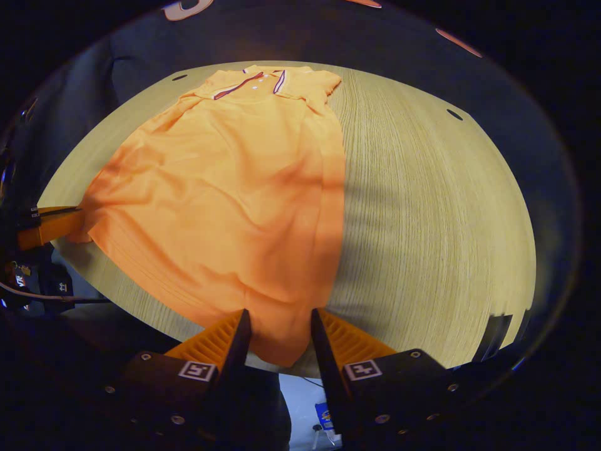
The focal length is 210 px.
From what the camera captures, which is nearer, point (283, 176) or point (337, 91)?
point (283, 176)

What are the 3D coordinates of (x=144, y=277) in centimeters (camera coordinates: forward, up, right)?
(13.2, -5.2, -13.5)

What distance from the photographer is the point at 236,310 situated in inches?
5.10

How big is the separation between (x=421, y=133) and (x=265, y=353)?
1.222 feet

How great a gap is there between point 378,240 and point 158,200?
8.04 inches

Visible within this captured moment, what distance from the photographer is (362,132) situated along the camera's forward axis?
22.5 cm

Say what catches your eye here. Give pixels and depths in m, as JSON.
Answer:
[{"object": "shirt", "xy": [231, 188], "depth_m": 0.167}, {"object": "table", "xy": [437, 218], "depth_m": 0.171}]

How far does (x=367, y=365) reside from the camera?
0.207 feet

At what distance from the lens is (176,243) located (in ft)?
0.473

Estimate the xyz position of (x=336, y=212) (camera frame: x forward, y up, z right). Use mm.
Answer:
(165, 12, 30)

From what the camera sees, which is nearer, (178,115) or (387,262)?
(387,262)

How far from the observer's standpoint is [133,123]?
24.0 cm

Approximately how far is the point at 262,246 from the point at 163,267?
8.8cm

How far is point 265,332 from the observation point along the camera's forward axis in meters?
0.125

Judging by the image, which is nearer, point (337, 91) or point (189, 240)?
point (189, 240)

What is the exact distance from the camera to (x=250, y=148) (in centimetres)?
19.1

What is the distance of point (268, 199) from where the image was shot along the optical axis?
164 mm

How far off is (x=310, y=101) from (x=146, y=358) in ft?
1.158
